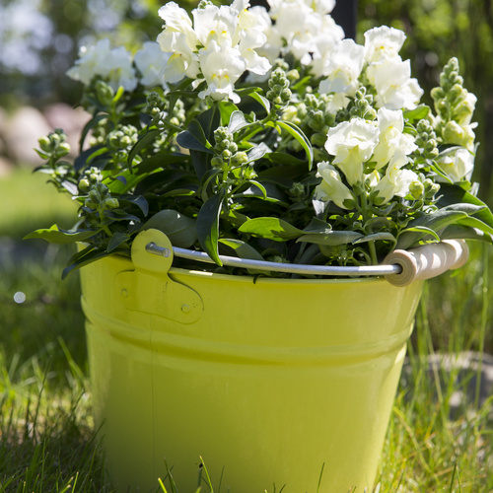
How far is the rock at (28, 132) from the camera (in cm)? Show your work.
Edges: (26, 106), (26, 165)
True span ≈ 18.3 cm
Span in the image = 165 - 106 = 59 px
Focal length ≈ 1770 px
Depth = focal length × true span / span in the image = 1770 × 18.3 / 59 = 549.0 cm
